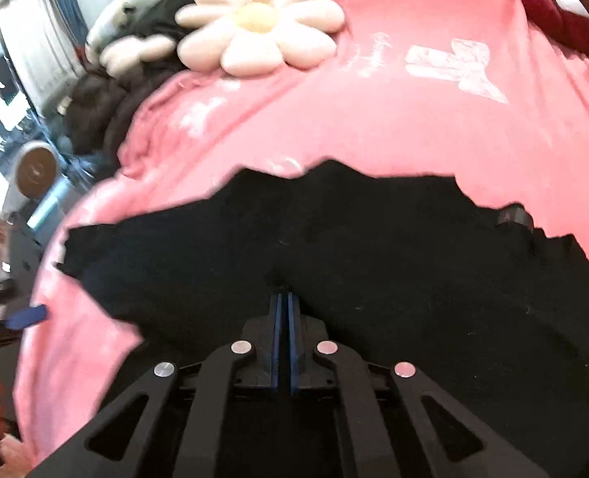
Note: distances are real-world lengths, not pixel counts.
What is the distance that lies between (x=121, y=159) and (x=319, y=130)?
532mm

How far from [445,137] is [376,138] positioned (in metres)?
0.08

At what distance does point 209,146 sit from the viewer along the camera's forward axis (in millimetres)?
316

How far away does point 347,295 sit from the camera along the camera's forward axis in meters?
0.12

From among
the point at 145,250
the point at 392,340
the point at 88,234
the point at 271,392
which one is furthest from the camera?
the point at 88,234

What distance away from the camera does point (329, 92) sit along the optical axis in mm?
343

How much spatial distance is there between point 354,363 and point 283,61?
659mm

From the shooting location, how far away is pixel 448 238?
0.13 metres

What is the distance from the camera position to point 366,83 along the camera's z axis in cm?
35.1

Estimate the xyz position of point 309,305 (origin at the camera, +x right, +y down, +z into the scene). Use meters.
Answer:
(0.008, 0.033, 0.119)

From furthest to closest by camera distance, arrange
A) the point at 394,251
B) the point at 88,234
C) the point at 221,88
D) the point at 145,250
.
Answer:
the point at 221,88
the point at 88,234
the point at 145,250
the point at 394,251

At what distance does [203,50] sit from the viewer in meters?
0.47

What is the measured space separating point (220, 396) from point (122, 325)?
162 millimetres

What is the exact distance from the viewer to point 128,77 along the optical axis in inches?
18.50

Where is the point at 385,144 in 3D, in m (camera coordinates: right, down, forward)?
(0.088, -0.090, 0.217)

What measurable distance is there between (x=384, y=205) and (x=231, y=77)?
54.7 cm

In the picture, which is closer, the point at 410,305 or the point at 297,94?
the point at 410,305

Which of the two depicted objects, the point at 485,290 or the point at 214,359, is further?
the point at 485,290

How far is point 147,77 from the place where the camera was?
1.570 ft

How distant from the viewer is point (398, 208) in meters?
0.15

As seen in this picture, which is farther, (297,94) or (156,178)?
(297,94)

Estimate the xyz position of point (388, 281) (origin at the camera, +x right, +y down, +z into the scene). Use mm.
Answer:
(47, 21, 118)

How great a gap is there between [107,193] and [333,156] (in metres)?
0.37
